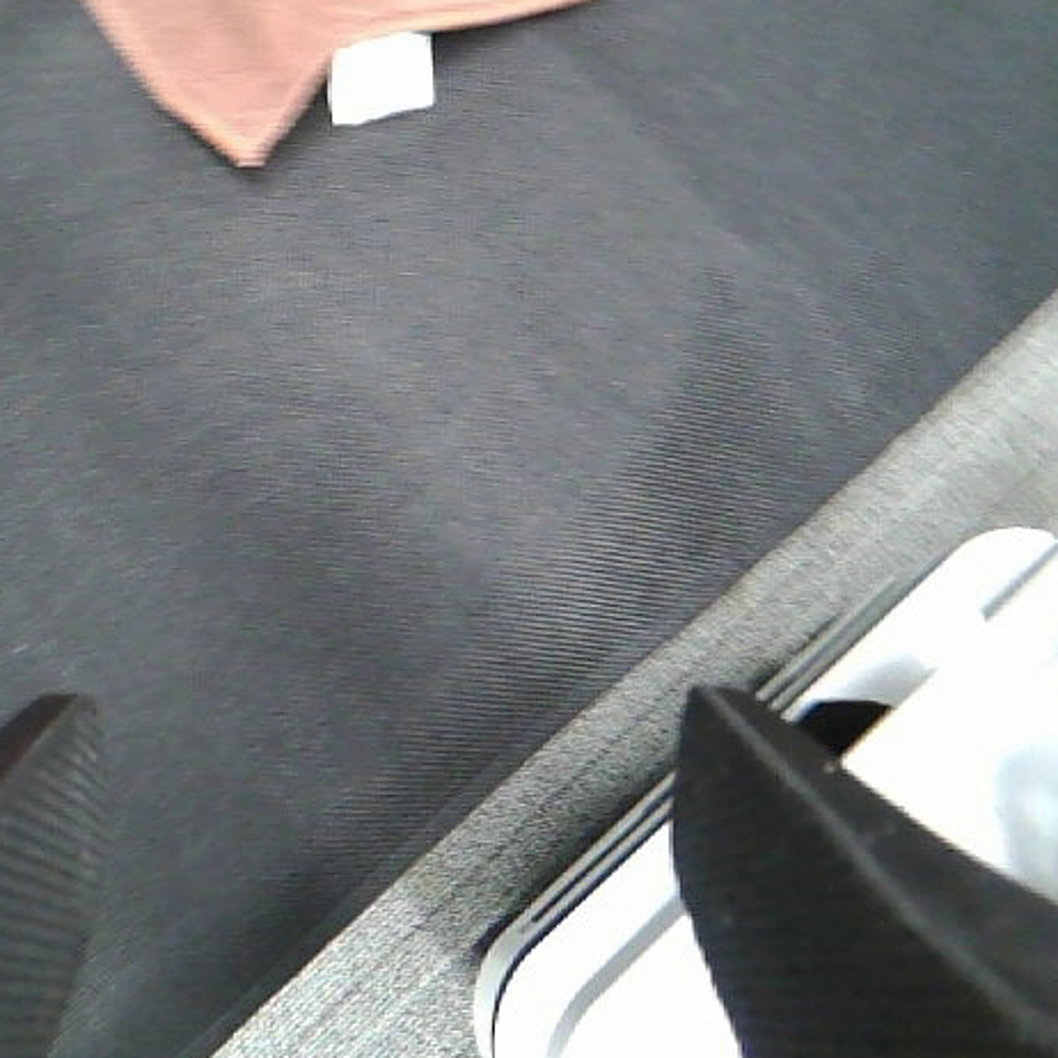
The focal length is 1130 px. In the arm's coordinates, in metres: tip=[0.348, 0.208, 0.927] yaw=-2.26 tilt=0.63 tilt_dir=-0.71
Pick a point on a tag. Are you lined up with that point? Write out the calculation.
Tag: at (383, 79)
Going straight down, the gripper lands at: (352, 776)
Error right in the image ≈ 0.005 m
Error up in the image ≈ 0.219 m
Image right, in the arm's axes = (cos(yaw), sin(yaw)) = (cos(-2.26), sin(-2.26)) = (-0.636, -0.772)
Image up, in the arm's axes = (-sin(yaw), cos(yaw)) = (0.772, -0.636)
Move = error right × image right + error up × image up = 0.005 × (-0.636, -0.772) + 0.219 × (0.772, -0.636) = (0.166, -0.143) m
Target = tip + move = (0.348, 0.208) + (0.166, -0.143) = (0.514, 0.065) m
Length of the move = √(0.166² + (-0.143)²) = 0.219 m
Lined up (within 0.02 m)? 0.219 ≥ 0.02, so no
